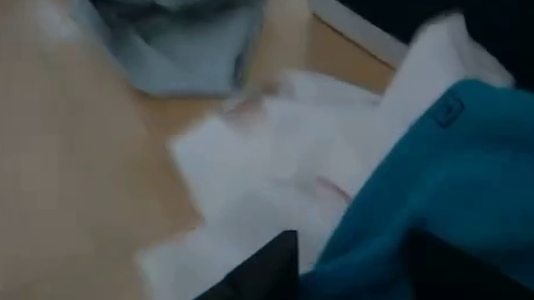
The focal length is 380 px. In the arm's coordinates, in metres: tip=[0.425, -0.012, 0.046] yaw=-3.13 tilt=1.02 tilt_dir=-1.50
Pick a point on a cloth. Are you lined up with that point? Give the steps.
Cloth: at (173, 19)
Going straight down, the gripper lands at: (355, 242)
Offset right in the picture ≈ -0.111 m
Offset up in the picture ≈ 0.184 m
Picture right, in the arm's axes = (cos(yaw), sin(yaw)) = (cos(-3.13), sin(-3.13)) = (-1.000, -0.012)
Picture up, in the arm's axes = (-sin(yaw), cos(yaw)) = (0.012, -1.000)
Move = offset right × picture right + offset up × picture up = -0.111 × (-1.000, -0.012) + 0.184 × (0.012, -1.000) = (0.113, -0.183) m
New position = tip + move = (0.425, -0.012) + (0.113, -0.183) = (0.538, -0.195) m
Distance to move = √(0.113² + (-0.183)²) = 0.215 m
Lined up (within 0.02 m)? 0.215 ≥ 0.02, so no
